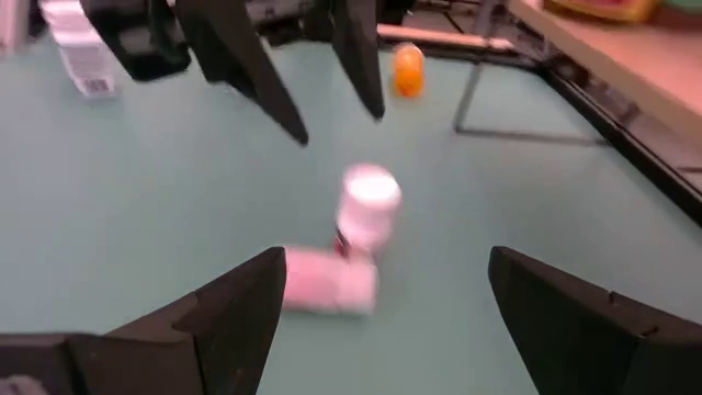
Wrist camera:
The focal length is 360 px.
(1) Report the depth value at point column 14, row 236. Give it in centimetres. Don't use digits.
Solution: Twenty-four centimetres
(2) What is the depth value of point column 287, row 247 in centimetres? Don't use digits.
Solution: Twenty-six centimetres
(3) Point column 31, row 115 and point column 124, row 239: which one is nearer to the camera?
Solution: Point column 124, row 239
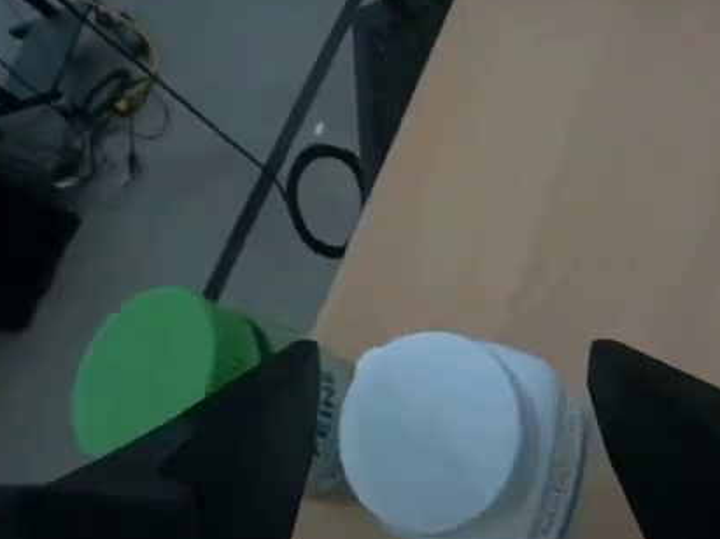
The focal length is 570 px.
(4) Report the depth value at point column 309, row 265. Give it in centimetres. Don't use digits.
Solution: One hundred fifty-nine centimetres
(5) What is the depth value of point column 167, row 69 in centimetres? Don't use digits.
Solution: Two hundred thirty-five centimetres
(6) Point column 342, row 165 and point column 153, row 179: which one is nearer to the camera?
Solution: Point column 342, row 165
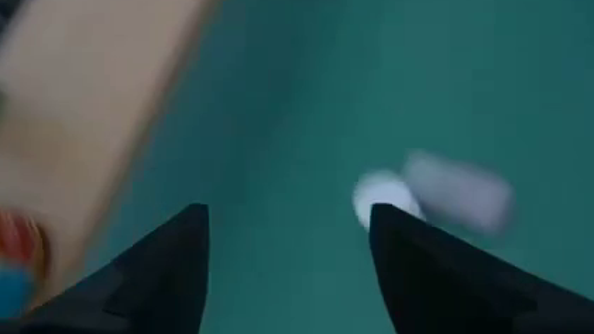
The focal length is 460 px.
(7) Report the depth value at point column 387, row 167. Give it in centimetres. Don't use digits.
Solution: Thirty-five centimetres
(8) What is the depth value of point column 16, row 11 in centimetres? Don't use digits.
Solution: Two hundred twenty-seven centimetres
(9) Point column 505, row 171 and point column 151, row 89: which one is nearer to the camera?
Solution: Point column 151, row 89
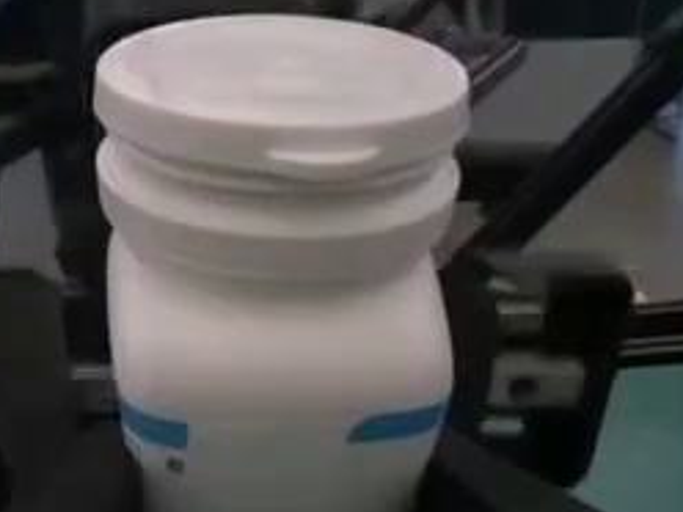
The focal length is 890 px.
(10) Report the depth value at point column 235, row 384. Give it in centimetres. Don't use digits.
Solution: Eight centimetres
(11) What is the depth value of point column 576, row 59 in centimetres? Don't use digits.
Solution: One hundred twenty-two centimetres
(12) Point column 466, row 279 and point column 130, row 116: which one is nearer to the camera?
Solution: Point column 130, row 116
